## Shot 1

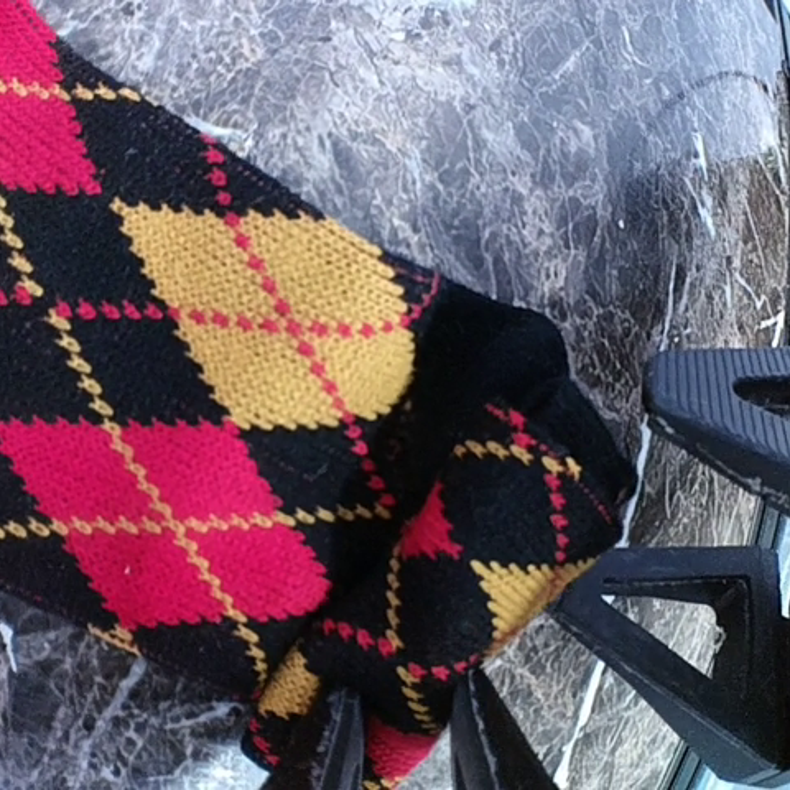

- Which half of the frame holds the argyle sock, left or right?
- left
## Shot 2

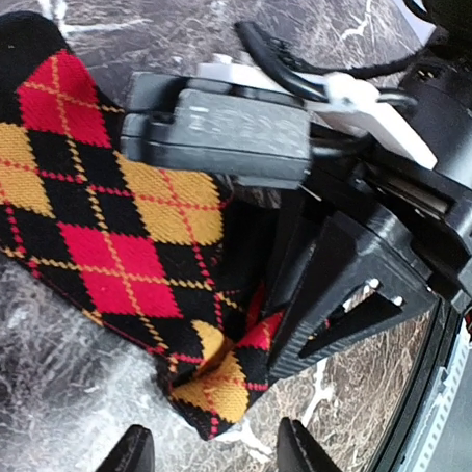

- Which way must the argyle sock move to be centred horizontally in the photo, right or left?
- right
